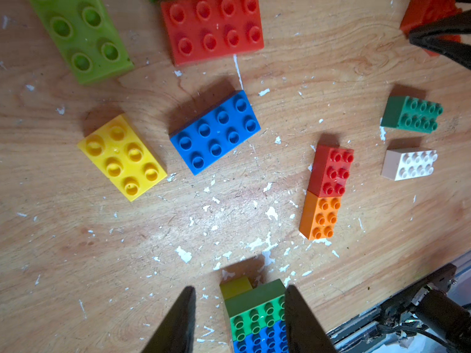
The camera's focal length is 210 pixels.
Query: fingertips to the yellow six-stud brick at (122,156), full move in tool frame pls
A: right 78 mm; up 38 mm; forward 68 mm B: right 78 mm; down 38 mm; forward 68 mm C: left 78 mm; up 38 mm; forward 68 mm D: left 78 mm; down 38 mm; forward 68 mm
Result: C
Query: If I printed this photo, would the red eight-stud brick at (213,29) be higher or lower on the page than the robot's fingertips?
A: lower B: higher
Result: B
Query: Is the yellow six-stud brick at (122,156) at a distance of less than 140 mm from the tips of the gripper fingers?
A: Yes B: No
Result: A
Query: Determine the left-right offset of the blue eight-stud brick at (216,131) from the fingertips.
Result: Left 18 mm.
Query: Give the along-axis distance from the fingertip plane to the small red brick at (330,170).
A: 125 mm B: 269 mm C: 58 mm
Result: A
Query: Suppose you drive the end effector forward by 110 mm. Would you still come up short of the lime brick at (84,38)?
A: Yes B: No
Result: B
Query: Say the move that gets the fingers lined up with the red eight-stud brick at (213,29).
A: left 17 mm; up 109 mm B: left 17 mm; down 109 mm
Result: A
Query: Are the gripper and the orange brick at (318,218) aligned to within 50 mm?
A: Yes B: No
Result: B
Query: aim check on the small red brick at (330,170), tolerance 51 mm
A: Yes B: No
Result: B
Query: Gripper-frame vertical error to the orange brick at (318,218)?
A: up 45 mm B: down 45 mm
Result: B
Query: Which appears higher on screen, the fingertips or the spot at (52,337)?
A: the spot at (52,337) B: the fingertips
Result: B
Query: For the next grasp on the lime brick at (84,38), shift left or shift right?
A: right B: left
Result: B
